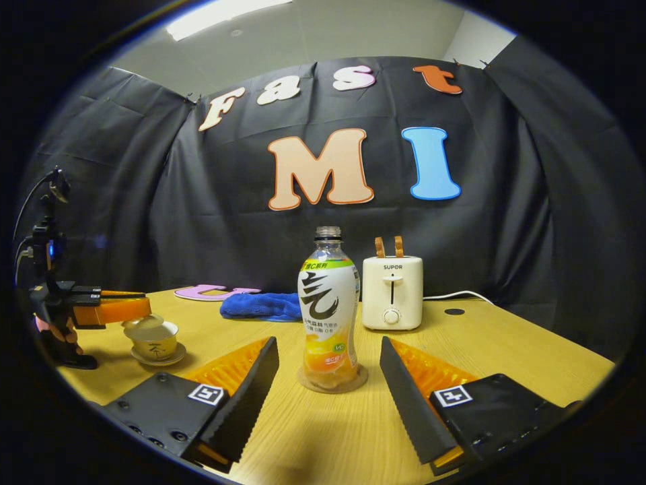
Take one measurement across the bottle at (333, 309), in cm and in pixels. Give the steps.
Physical size ≈ 6.0 cm
Edge pixels: (301, 310), (357, 309)
Apparent size = √((357 - 301)² + (310 - 309)²) = 56 px
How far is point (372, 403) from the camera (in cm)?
19.0
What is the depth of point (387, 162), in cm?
70.8
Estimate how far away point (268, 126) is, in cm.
80.5
